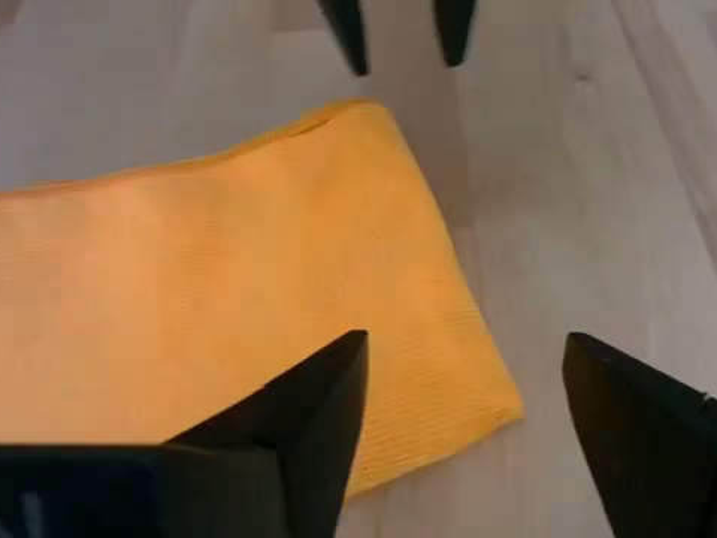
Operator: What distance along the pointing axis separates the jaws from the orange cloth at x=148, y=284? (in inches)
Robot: Close to 3.0 inches.
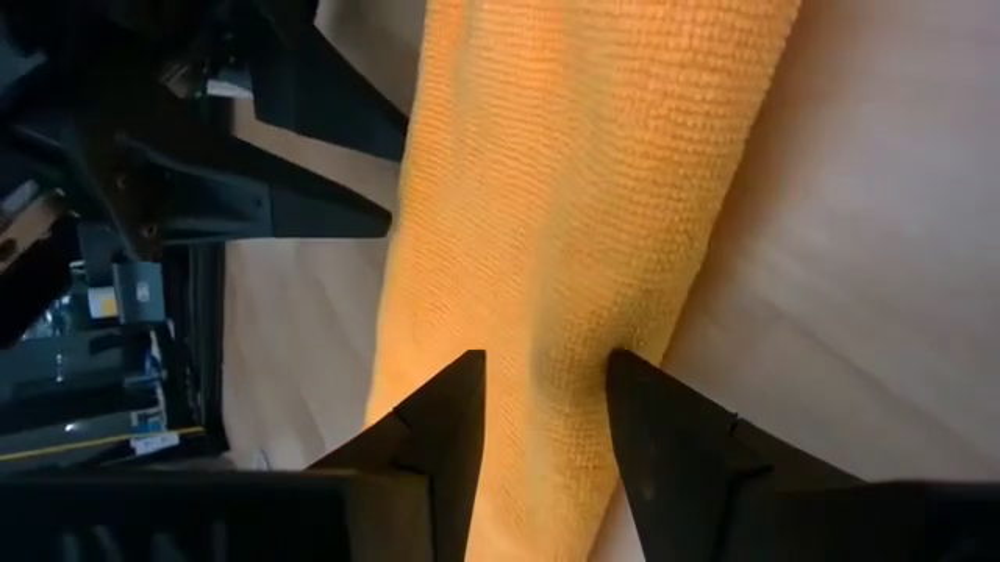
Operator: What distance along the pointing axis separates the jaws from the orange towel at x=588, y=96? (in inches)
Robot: Close to 0.5 inches.
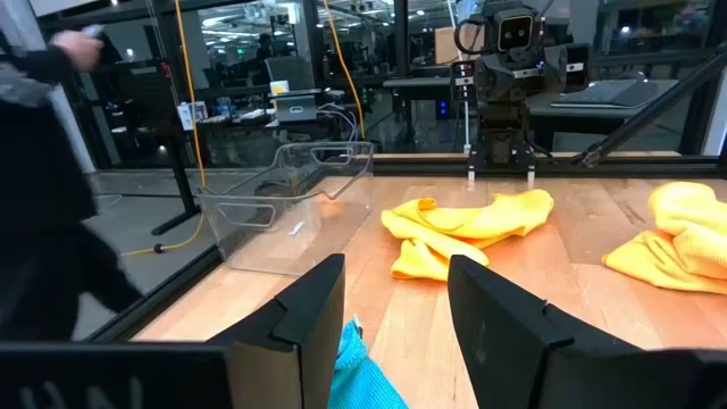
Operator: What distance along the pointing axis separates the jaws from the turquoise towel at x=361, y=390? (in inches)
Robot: Close to 3.6 inches.
